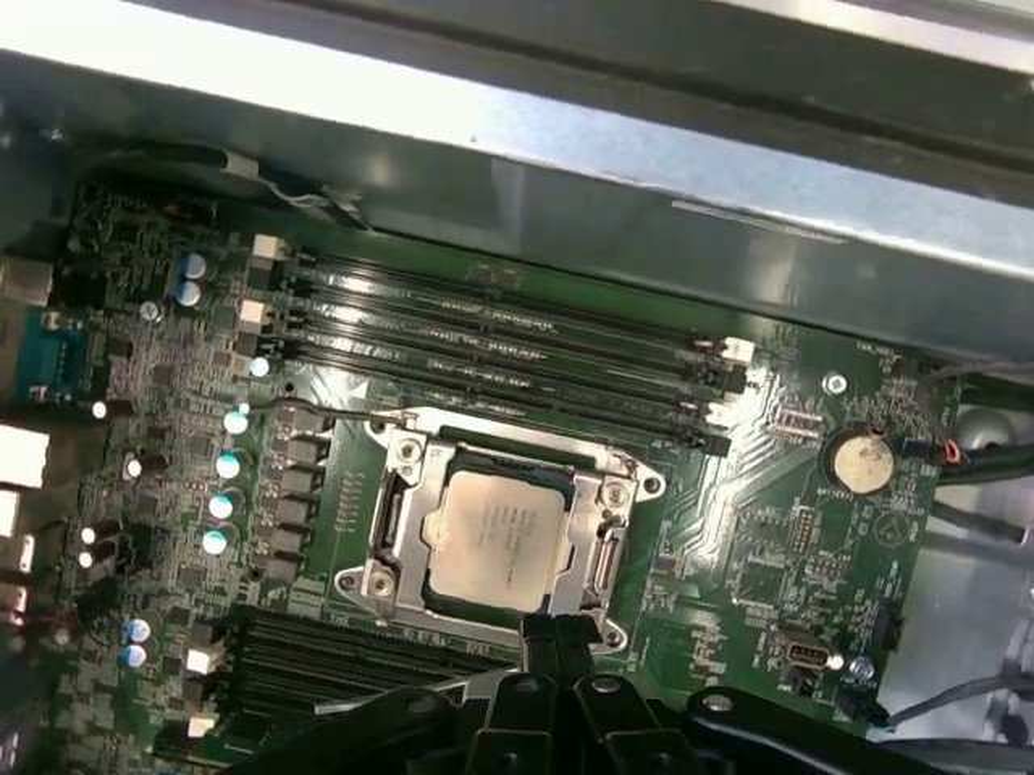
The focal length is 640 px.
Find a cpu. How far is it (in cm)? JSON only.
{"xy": [504, 535], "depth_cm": 21.2}
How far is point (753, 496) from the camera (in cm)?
21.9
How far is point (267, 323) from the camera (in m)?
0.200
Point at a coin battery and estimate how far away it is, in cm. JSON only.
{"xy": [857, 460], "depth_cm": 21.2}
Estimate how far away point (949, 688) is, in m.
0.239
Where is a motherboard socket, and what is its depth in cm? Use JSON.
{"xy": [401, 523], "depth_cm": 21.3}
